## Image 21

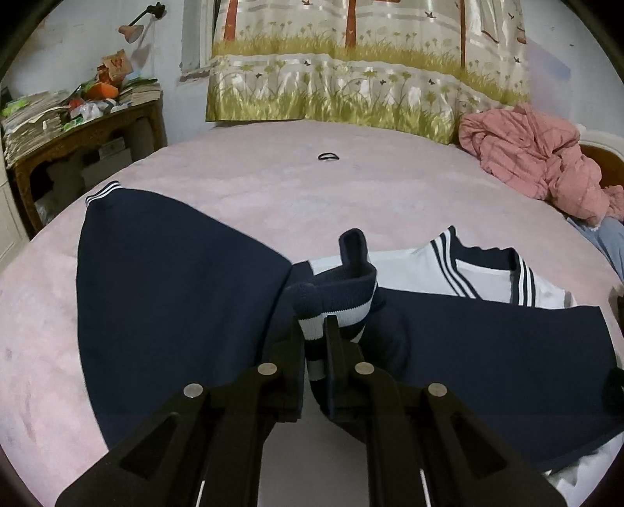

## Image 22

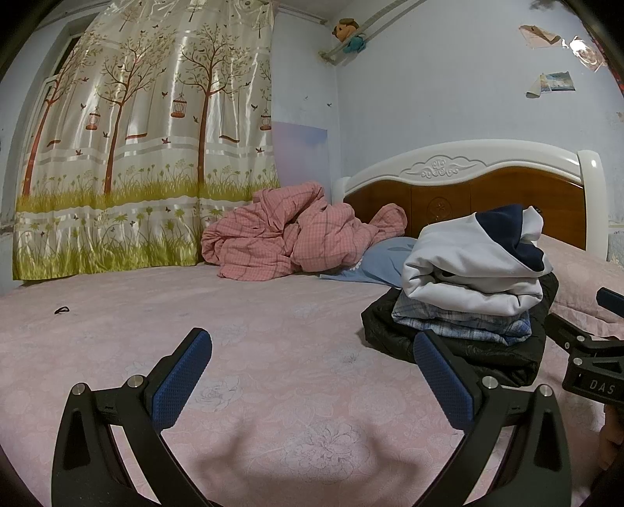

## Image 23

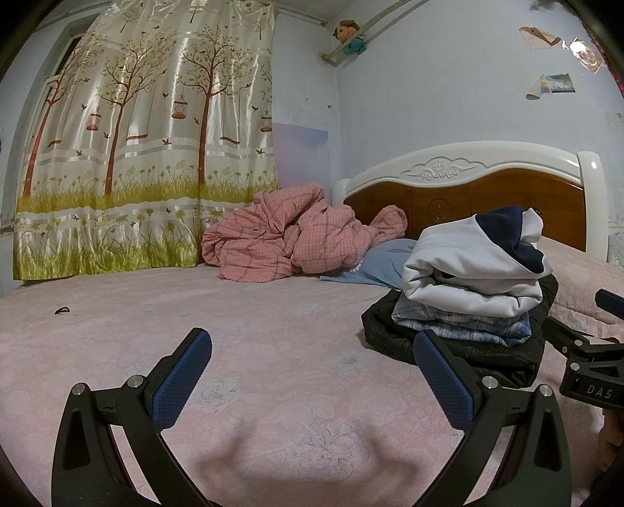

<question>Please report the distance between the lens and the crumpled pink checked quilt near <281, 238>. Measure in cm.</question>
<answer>91.4 cm</answer>
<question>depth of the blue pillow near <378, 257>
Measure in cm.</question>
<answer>74.3 cm</answer>
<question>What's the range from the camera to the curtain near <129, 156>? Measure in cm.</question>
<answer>81.9 cm</answer>
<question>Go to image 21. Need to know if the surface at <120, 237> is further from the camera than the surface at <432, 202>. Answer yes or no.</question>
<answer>no</answer>
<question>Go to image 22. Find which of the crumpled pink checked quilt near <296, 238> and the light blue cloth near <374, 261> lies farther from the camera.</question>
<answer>the crumpled pink checked quilt</answer>
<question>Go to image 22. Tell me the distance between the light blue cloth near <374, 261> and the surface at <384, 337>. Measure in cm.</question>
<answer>44.0 cm</answer>
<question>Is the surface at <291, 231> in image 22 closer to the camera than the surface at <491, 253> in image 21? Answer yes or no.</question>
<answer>no</answer>
